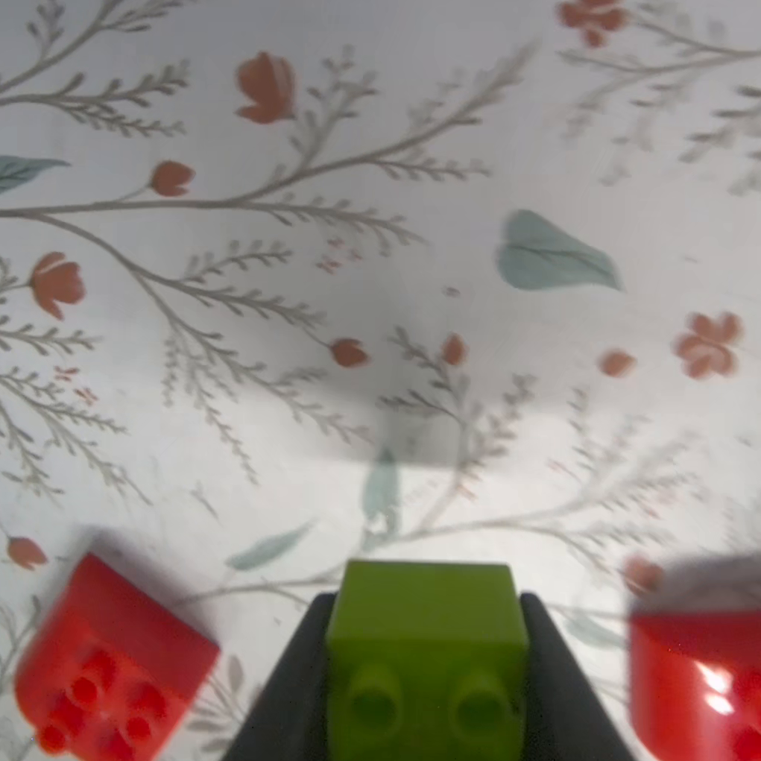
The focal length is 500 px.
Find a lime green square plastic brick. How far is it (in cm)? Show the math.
Position in the image: (425, 628)
Edge pixels: (329, 671), (525, 671)
Size in pixels = 525 - 329 = 196 px
Real size ≈ 2.9 cm
Depth = focal length × real size / size in pixels = 500 × 2.9 / 196 = 7.4 cm
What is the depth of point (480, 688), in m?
0.07
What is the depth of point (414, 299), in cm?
13.1
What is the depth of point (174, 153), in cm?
12.9
